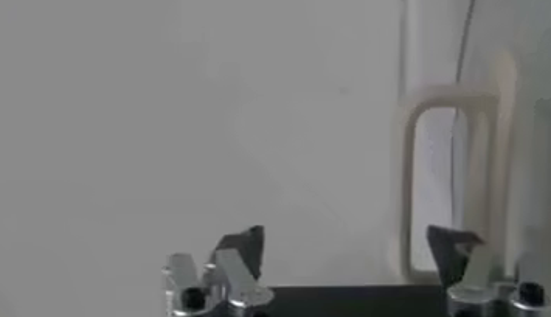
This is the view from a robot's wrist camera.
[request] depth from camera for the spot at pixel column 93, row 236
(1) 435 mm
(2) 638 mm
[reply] 2
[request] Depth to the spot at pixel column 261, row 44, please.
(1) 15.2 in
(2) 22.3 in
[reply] 2
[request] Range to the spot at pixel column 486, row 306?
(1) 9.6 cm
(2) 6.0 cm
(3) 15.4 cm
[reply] 3
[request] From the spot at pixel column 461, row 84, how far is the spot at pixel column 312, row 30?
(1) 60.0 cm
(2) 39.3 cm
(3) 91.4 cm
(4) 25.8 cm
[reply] 4
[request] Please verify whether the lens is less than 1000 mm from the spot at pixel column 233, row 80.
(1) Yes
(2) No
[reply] 1
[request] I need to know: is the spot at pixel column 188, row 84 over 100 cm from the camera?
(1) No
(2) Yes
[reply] 1
